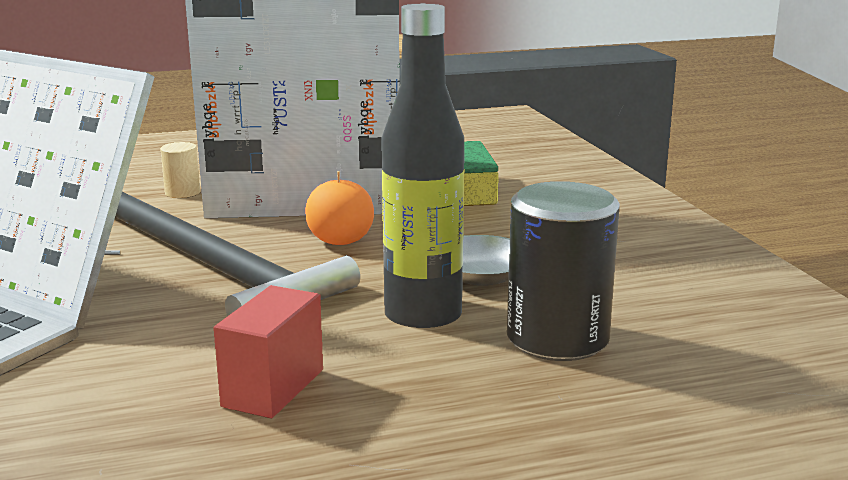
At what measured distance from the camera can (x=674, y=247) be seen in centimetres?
90.2

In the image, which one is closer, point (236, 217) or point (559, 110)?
point (236, 217)

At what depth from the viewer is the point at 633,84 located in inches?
82.97

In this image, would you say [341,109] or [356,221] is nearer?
[356,221]

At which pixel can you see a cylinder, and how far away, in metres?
(180, 170), 1.016 metres

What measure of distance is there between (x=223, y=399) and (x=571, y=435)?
22.0 centimetres

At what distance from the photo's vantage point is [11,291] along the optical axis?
2.517 ft

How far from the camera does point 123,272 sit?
849 mm

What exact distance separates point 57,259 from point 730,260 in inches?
21.70

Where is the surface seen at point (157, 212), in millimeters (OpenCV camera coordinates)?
(-241, -25, 913)

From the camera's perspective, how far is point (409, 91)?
2.306 feet

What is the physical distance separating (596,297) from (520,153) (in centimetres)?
50.7

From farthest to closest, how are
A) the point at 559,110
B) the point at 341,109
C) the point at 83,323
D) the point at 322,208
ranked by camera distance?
1. the point at 559,110
2. the point at 341,109
3. the point at 322,208
4. the point at 83,323

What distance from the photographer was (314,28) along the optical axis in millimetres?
912

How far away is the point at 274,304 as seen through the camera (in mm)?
652

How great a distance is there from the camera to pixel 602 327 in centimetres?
70.2

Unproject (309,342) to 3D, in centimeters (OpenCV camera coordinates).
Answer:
(-7.5, 6.7, 66.4)

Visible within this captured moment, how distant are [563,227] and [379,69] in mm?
333

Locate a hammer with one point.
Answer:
(236, 257)
